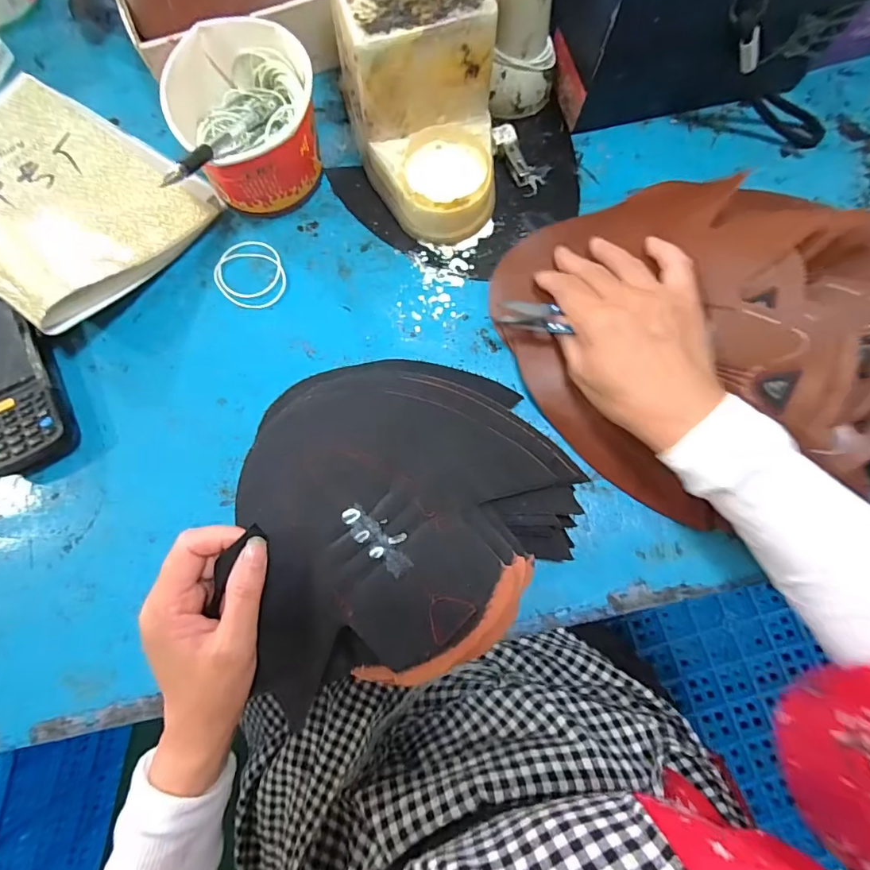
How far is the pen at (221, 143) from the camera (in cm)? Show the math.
Edge pixels: (161, 185), (278, 107)
True size across the line of sight ≈ 10.1 cm
Apparent size = √((278 − 161)² + (185 − 107)²) = 141 px
Focal length ≈ 470 px
Depth = focal length × true size / apparent size = 470 × 10.1 / 141 = 33.7 cm
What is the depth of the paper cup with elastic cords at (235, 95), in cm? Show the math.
Edge pixels: (244, 17), (244, 213)
True size across the line of sight ≈ 15.9 cm
Apparent size = 213 − 17 = 196 px
Depth = focal length × true size / apparent size = 470 × 15.9 / 196 = 38.1 cm
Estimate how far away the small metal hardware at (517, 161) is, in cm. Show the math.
Edge pixels: (492, 127), (542, 185)
True size across the line of sight ≈ 6.6 cm
Apparent size = √((542 − 492)² + (185 − 127)²) = 77 px
Depth = focal length × true size / apparent size = 470 × 6.6 / 77 = 40.3 cm
